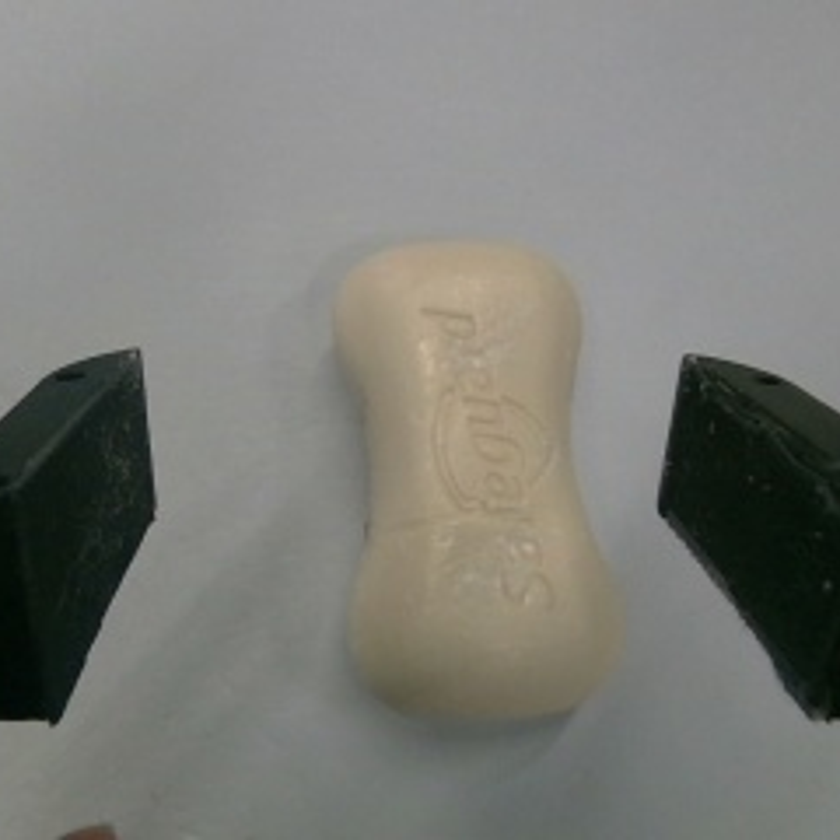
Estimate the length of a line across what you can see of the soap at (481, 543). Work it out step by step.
Actual size ≈ 9.0 cm
Edge pixels: (468, 244), (490, 720)
Size in the image = √((490 − 468)² + (720 − 244)²) = 477 px
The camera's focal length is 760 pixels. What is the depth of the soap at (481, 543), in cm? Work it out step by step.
Depth = focal length × actual size / size in the image = 760 × 9.0 / 477 = 14.3 cm
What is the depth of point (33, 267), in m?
0.176
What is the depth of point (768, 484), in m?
0.086
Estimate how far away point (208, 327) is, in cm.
17.5
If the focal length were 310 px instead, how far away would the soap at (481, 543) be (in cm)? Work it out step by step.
Depth = focal length × actual size / size in the image = 310 × 9.0 / 477 = 5.8 cm
